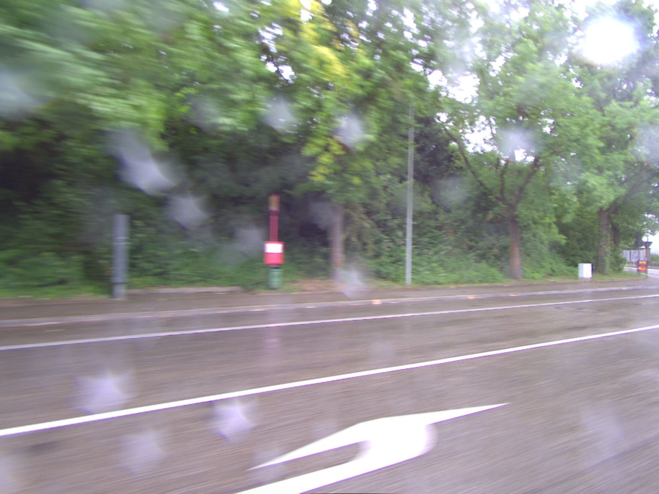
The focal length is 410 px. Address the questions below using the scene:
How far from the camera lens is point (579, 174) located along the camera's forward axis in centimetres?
1467

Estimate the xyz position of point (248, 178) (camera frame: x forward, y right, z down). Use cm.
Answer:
(1797, -350, -287)

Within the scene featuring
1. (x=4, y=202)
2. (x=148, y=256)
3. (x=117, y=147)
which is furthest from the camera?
(x=4, y=202)

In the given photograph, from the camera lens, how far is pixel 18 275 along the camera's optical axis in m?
11.8

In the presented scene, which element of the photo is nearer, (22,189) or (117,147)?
(117,147)

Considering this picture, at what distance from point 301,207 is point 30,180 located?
1087 cm

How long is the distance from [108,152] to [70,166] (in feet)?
5.84

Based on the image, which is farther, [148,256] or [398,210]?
[398,210]

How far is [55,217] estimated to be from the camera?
44.1 ft

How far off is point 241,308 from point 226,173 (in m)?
8.56

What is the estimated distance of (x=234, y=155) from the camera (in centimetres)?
2155

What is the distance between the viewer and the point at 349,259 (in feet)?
62.9

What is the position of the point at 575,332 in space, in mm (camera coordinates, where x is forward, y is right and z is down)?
(7223, 4543, 1526)

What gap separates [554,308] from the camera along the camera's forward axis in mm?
10352

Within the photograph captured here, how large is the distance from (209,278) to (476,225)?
17.1 metres

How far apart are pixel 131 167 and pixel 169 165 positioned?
3.91 m

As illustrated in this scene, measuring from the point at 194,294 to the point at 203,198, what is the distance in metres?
5.84

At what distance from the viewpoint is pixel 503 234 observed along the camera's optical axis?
24.4 metres

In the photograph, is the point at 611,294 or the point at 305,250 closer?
the point at 611,294

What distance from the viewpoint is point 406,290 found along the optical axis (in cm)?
1487

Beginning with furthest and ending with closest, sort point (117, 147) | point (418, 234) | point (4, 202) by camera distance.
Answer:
1. point (418, 234)
2. point (4, 202)
3. point (117, 147)

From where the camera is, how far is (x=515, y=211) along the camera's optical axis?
818 inches

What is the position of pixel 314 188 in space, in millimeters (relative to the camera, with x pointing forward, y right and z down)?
(17643, -617, -2417)
